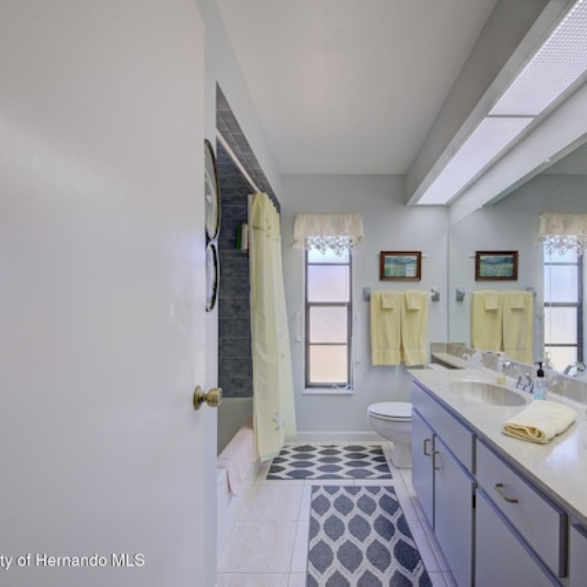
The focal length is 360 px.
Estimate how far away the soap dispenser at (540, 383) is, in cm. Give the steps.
Endpoints: (539, 362), (539, 399)
Real size ≈ 17.8 cm
Size in pixels = 399 − 362 = 37 px
Depth = focal length × real size / size in pixels = 360 × 17.8 / 37 = 173.2 cm
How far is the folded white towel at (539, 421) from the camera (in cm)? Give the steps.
Endpoints: (502, 431), (576, 413)
Real size ≈ 25.4 cm
Size in pixels = √((576 − 502)² + (431 − 413)²) = 76 px
Depth = focal length × real size / size in pixels = 360 × 25.4 / 76 = 120.3 cm
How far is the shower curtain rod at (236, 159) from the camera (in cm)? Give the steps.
Endpoints: (216, 132), (259, 192)
Real size ≈ 43.1 cm
Size in pixels = √((259 − 216)² + (192 − 132)²) = 74 px
Depth = focal length × real size / size in pixels = 360 × 43.1 / 74 = 209.7 cm
